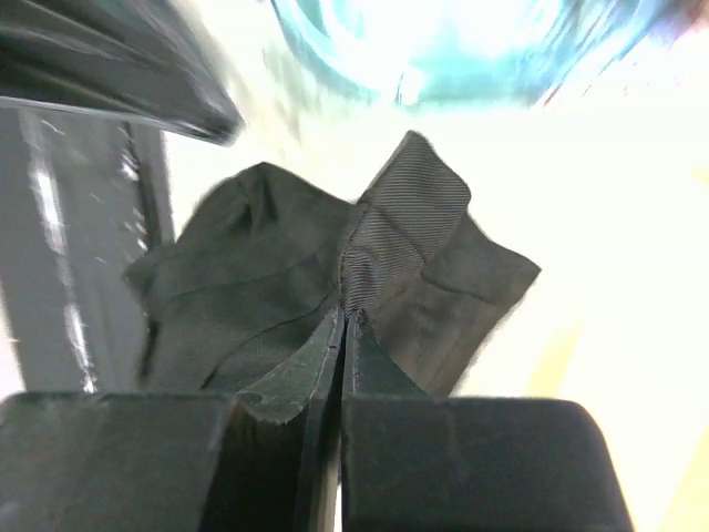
farthest of the spot at pixel (474, 376) and the spot at pixel (195, 385)	spot at pixel (474, 376)
Euclidean the spot at pixel (556, 128)–the spot at pixel (222, 49) (inches)	10.6
direct distance the spot at pixel (58, 315)–the spot at pixel (55, 427) (inches)	15.3
the spot at pixel (55, 427) distance from viewpoint (inches)	1.3
the spot at pixel (556, 128) range from camera (inches)	14.0
true distance the spot at pixel (474, 376) to the spot at pixel (300, 48) (inches)	12.5
